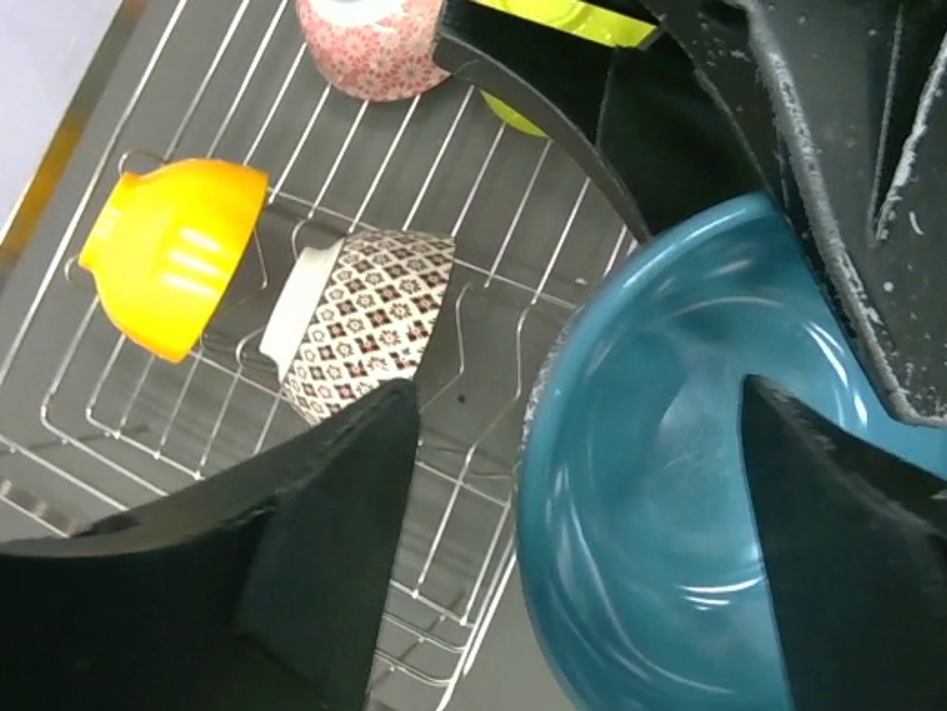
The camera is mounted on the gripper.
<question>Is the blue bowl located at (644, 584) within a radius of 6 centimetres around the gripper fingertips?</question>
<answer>yes</answer>
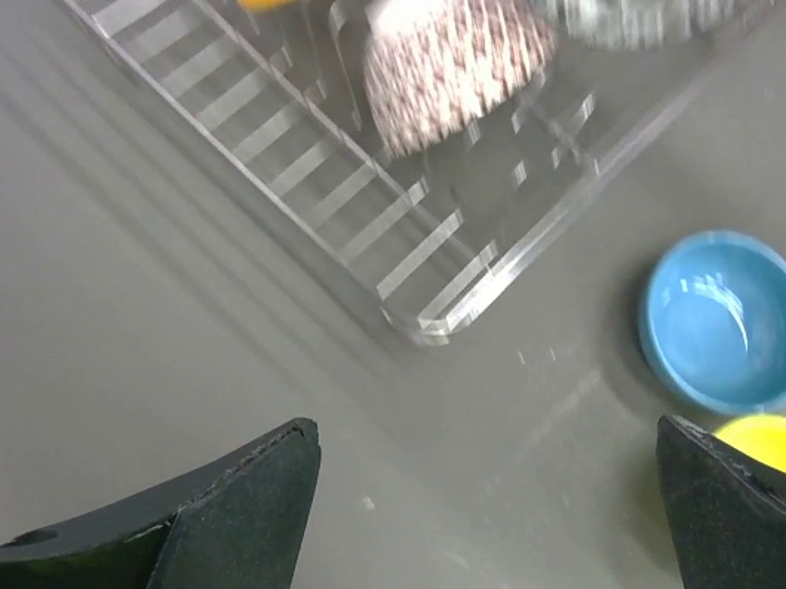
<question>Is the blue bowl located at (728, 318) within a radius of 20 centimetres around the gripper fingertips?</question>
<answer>no</answer>
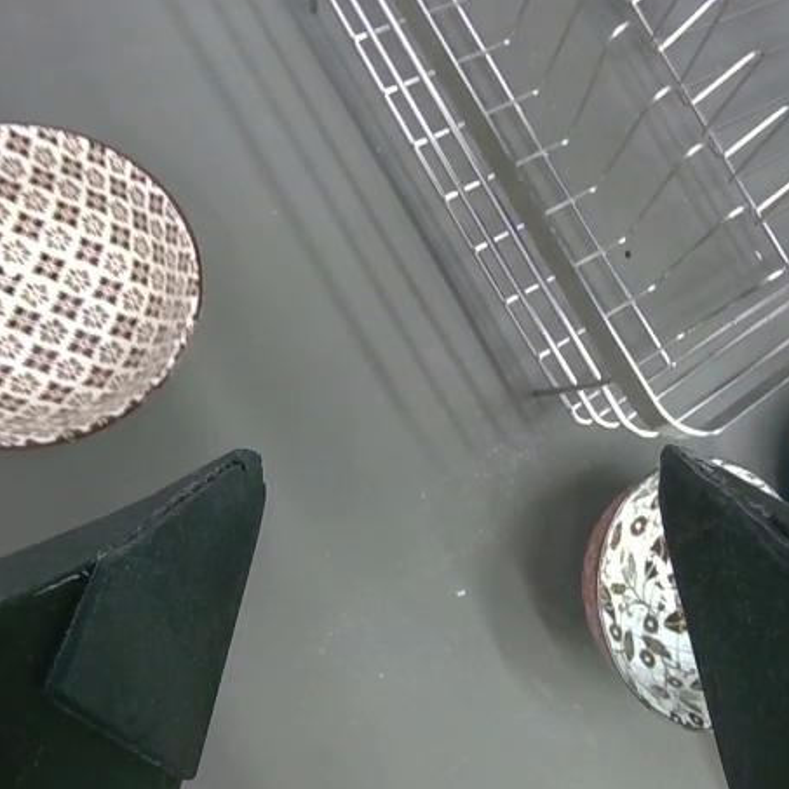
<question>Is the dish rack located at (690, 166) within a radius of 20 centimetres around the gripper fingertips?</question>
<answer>no</answer>
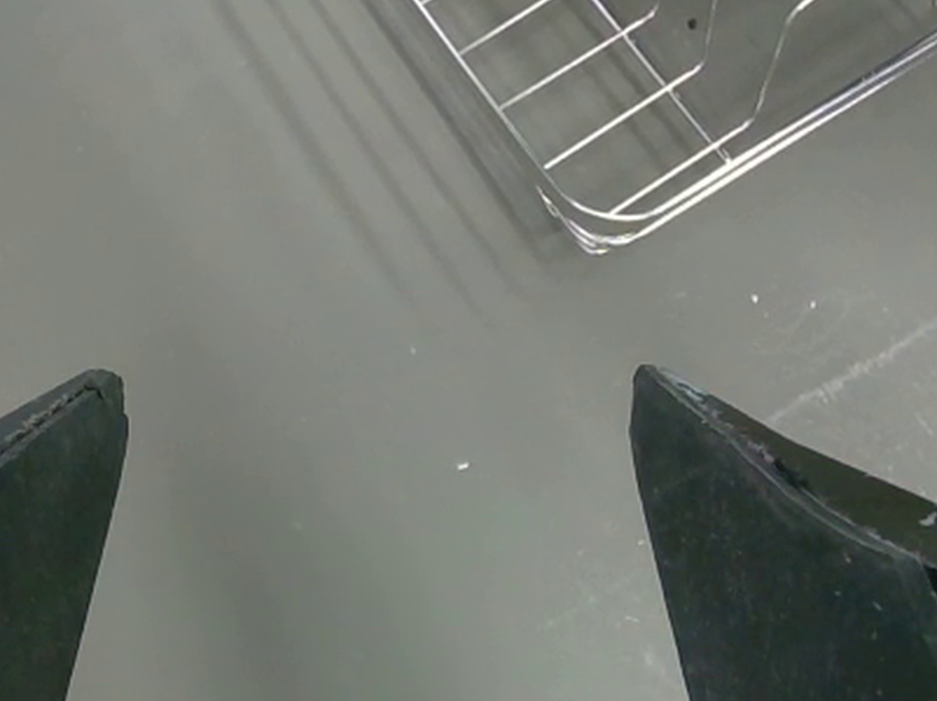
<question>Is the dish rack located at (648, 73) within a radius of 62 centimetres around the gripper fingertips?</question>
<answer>yes</answer>
